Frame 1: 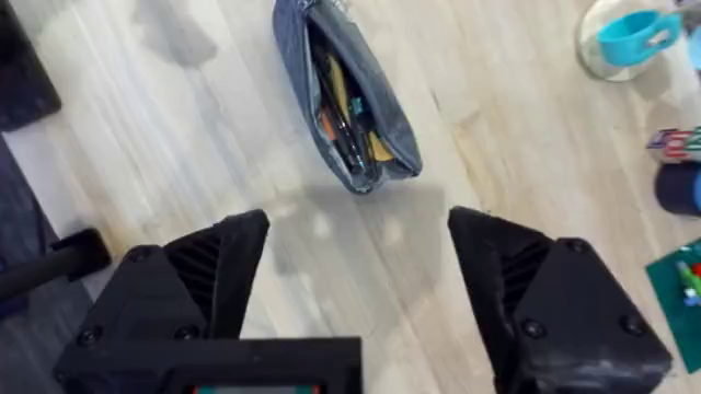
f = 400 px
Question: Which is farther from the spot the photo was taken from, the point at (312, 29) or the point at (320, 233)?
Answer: The point at (320, 233) is further.

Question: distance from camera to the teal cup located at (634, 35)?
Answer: It's about 388 mm away.

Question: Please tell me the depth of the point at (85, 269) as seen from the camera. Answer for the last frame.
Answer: It's roughly 431 mm from the lens.

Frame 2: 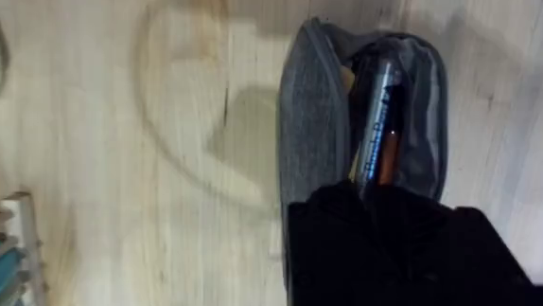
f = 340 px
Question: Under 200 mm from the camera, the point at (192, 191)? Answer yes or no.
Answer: No.

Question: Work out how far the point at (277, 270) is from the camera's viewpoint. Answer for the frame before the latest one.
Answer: 466 mm, roughly.

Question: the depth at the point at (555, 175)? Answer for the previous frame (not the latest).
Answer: Estimated at 485 mm.

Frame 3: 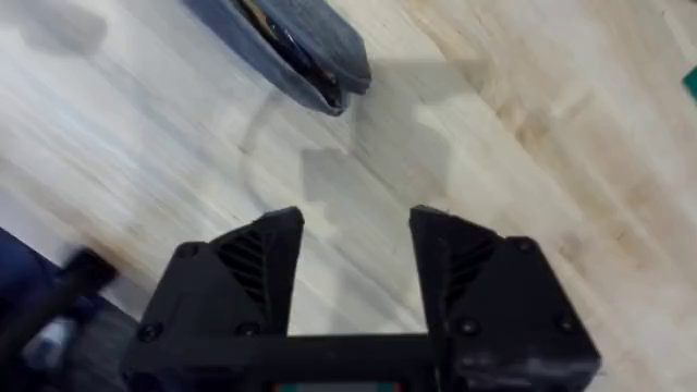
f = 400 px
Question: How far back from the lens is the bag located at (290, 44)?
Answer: It's about 315 mm away.

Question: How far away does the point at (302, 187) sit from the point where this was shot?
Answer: Roughly 429 mm.

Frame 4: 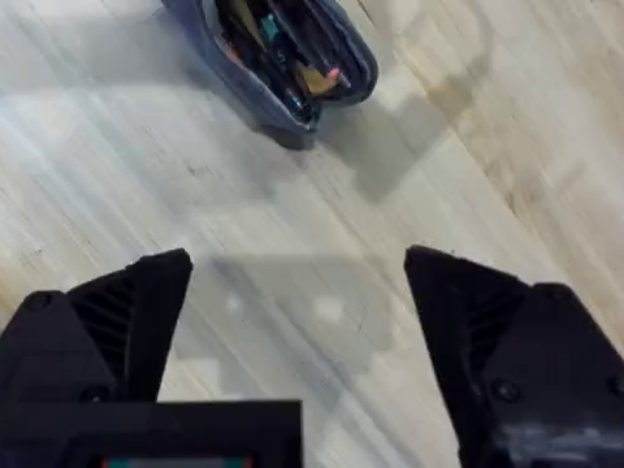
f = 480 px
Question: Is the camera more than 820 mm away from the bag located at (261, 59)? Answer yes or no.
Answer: No.

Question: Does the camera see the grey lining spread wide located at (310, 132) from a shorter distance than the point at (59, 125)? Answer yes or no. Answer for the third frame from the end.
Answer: Yes.

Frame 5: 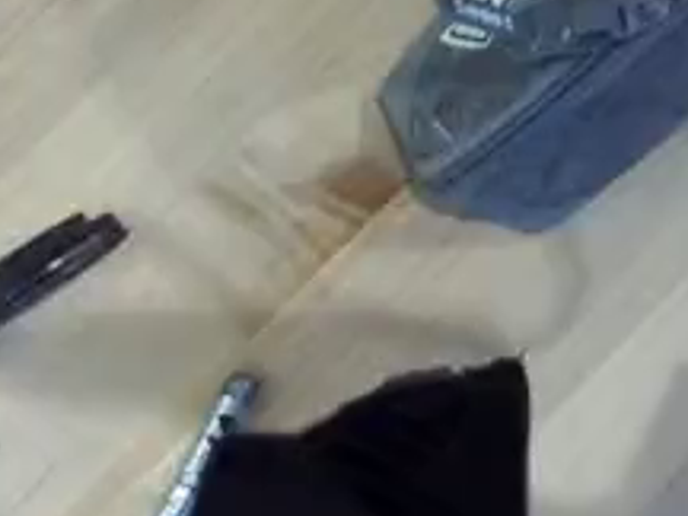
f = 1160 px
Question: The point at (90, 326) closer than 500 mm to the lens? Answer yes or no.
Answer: Yes.

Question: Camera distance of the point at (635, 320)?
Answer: Looks like 396 mm.

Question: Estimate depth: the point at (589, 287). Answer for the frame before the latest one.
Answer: Its depth is about 473 mm.

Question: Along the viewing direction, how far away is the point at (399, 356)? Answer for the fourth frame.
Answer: About 438 mm from the camera.

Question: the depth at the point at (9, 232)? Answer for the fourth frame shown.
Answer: Looks like 374 mm.

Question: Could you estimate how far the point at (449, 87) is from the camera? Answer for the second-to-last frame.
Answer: Maybe 441 mm.

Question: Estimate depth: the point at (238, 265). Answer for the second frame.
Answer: Close to 319 mm.

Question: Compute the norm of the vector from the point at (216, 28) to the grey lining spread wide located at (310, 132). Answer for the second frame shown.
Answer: That's roughly 116 mm.

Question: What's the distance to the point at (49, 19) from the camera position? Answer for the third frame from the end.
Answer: About 366 mm from the camera.

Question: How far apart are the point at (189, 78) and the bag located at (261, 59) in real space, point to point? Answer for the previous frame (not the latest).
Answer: They're about 72 mm apart.

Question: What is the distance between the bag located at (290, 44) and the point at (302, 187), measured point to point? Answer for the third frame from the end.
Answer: I get 161 mm.

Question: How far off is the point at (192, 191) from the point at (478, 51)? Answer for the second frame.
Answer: Looks like 256 mm.

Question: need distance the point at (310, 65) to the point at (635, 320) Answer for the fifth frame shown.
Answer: My estimate is 141 mm.

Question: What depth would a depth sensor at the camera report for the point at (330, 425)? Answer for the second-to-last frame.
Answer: Looks like 428 mm.

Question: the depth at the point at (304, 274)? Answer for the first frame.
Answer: Looks like 469 mm.

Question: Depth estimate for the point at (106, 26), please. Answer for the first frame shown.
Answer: About 428 mm.

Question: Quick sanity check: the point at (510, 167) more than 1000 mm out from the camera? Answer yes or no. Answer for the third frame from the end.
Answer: No.

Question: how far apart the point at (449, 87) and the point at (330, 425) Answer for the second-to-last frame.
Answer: Roughly 326 mm in a straight line.

